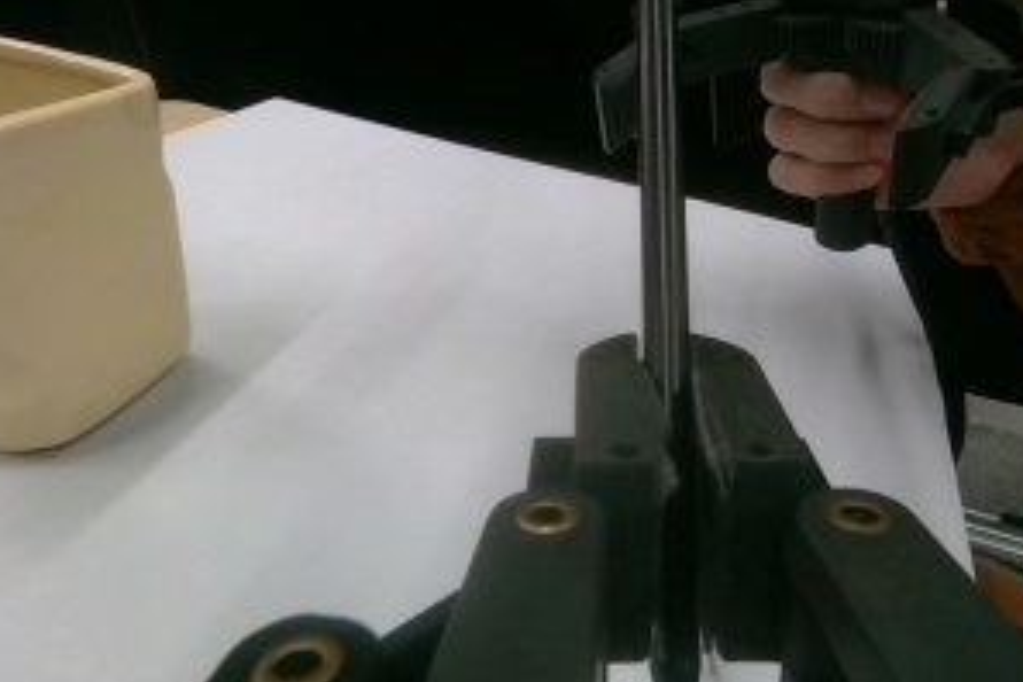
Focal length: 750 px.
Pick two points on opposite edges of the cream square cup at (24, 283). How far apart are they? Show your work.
Real size ≈ 13.4 cm
Edges: (24, 43), (24, 449)
Size in pixels = 449 - 43 = 406 px
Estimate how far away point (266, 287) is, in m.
0.35
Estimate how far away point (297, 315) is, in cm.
33.6
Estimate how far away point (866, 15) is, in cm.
24.4
